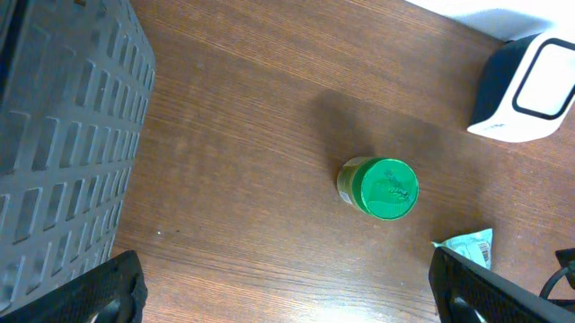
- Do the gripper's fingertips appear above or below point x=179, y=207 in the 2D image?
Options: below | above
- below
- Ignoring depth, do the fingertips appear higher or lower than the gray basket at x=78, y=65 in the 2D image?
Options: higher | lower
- lower
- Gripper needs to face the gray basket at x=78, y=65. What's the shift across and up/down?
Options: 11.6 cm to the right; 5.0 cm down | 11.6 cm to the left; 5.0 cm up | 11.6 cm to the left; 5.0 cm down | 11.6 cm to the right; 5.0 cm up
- 11.6 cm to the left; 5.0 cm up
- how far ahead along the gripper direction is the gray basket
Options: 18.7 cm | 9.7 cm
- 9.7 cm
